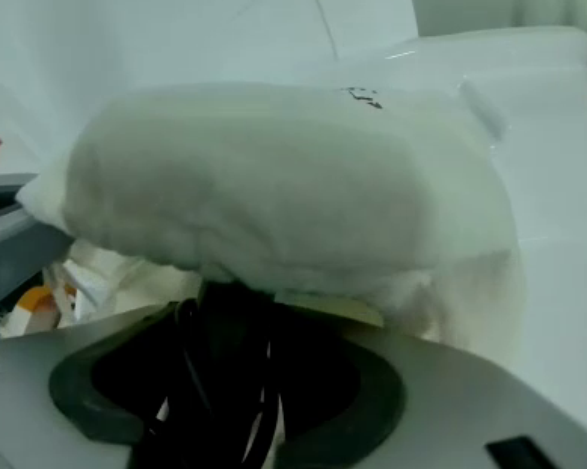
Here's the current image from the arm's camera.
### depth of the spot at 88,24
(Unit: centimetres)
16.0cm

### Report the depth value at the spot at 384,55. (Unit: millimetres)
204mm

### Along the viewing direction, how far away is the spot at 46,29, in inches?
5.5in

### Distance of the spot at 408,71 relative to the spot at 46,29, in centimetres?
58.4cm

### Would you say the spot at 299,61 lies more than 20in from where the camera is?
No

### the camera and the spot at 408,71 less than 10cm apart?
No

